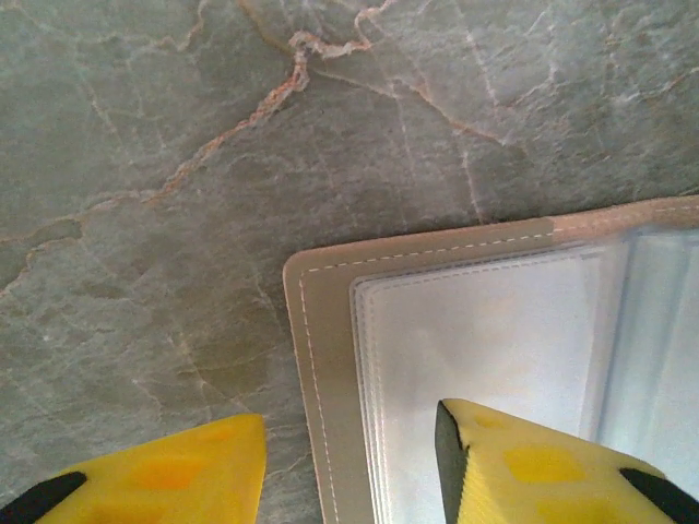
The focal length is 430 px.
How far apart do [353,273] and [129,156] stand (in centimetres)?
5.0

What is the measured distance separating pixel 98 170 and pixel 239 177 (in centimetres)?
2.6

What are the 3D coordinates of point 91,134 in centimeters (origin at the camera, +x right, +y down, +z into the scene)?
(-4.6, -2.3, 7.8)

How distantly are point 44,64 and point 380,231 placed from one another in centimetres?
6.8

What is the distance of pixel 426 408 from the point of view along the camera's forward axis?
104 mm

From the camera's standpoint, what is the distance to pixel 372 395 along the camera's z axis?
10.5 centimetres

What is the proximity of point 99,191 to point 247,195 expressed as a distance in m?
0.028

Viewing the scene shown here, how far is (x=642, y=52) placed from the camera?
0.086 m

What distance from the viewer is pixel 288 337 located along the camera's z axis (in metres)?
0.100

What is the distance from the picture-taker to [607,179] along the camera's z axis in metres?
0.096

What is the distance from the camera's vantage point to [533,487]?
0.193ft

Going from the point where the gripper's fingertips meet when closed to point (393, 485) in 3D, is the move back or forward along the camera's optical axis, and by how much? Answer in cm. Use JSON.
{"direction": "forward", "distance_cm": 2.0}

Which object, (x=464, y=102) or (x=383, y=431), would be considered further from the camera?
(x=383, y=431)

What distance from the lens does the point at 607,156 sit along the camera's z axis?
0.093 metres

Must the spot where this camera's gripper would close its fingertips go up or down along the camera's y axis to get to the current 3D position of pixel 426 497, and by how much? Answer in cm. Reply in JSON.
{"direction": "down", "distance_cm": 2.8}

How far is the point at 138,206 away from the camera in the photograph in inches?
3.29

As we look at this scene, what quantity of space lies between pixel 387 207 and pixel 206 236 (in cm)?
3.8

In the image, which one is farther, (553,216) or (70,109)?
(553,216)

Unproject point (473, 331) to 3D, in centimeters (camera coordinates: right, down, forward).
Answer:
(2.9, 1.5, 9.5)

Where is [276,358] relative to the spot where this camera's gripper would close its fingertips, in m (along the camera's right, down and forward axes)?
(-0.017, -0.012, 0.008)

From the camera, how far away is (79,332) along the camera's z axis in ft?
0.302

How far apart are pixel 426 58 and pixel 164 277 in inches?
2.69

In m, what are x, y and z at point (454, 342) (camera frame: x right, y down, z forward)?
(0.025, 0.018, 0.097)

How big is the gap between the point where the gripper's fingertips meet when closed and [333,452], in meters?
0.028

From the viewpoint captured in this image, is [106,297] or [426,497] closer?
[106,297]
